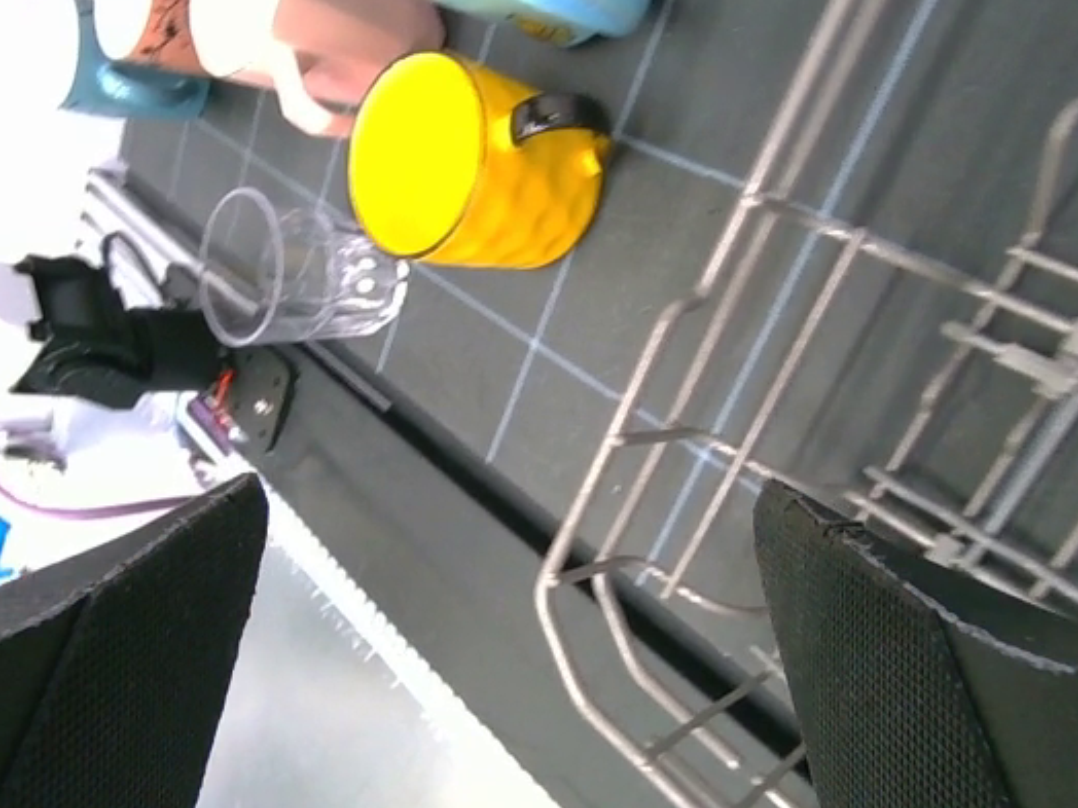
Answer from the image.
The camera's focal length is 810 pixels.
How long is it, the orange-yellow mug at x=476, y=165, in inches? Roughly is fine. Around 4 in, longest side.
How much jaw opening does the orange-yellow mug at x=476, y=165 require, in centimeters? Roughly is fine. Around 8 cm across.
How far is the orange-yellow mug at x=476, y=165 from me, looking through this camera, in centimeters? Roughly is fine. Approximately 31 cm.
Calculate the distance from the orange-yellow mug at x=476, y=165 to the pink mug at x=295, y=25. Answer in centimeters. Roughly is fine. approx 13 cm
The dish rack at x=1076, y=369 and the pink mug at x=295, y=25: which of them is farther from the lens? That's the pink mug.
